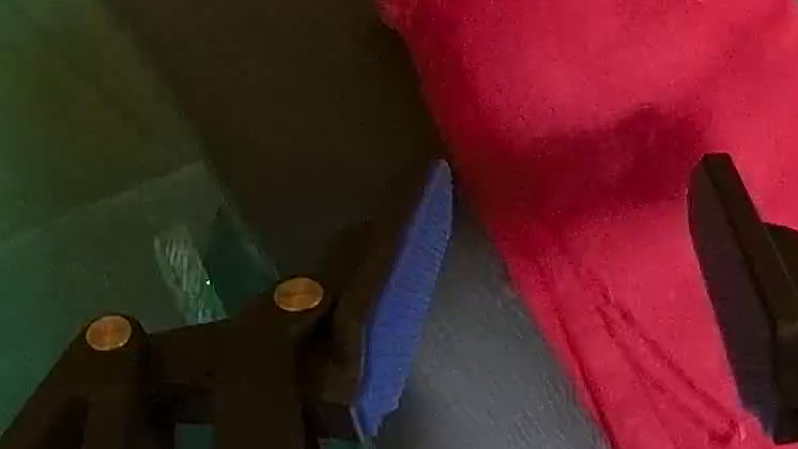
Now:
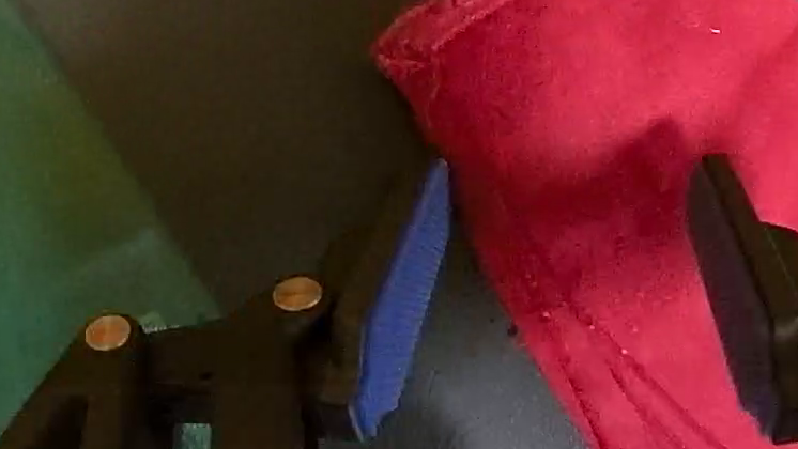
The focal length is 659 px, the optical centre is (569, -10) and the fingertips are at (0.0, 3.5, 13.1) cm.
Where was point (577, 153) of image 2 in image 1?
[571, 109]
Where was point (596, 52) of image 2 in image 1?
[589, 11]
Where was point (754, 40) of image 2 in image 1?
[738, 10]
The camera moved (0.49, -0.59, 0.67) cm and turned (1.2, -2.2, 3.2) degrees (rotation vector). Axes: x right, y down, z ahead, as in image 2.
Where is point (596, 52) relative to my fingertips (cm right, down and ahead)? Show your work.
In image 1: (589, 11)
Lens distortion: small
Corrected for the turn = (589, 11) rotated by (-1.2, 2.2, -3.2) degrees = (616, 23)
Parallax in y = 23 - 52 = -29 px
Pixels from centre = 23 - (-10) = 33 px
Depth = (focal length * move down - pixels from centre * move ahead) / parallax = (659 * (-0.59) - 33 * 0.67) / (-29) = (-388.81 - 22.11) / (-29) = -410.92 / (-29) = 14.2 cm
Right of the camera = (x - centre x) * depth / focal length = (596 - 569) * 14.2 / 659 = 0.6 cm
Down from the camera = (y - centre y) * depth / focal length = (52 - (-10)) * 14.2 / 659 = 1.3 cm
Offset = (right, down, depth) - fingertips = (0.6, 1.3, 14.2) - (0.0, 3.5, 13.1) = (0.6, -2.2, 1.1) cm
Would closing now pinch that exact spot? no
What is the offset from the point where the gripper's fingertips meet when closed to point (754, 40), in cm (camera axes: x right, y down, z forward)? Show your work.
In image 1: (738, 10)
Lens distortion: small
Corrected for the turn = (738, 10) rotated by (-1.2, 2.2, -3.2) degrees = (767, 14)
Parallax in y = 14 - 40 = -26 px
Pixels from centre = 14 - (-10) = 24 px
Depth = (focal length * move down - pixels from centre * move ahead) / parallax = (659 * (-0.59) - 24 * 0.67) / (-26) = (-388.81 - 16.08) / (-26) = -404.89 / (-26) = 15.6 cm
Right of the camera = (x - centre x) * depth / focal length = (754 - 569) * 15.6 / 659 = 4.4 cm
Down from the camera = (y - centre y) * depth / focal length = (40 - (-10)) * 15.6 / 659 = 1.2 cm
Offset = (right, down, depth) - fingertips = (4.4, 1.2, 15.6) - (0.0, 3.5, 13.1) = (4.4, -2.3, 2.5) cm
Would closing now pinch that exact spot? no
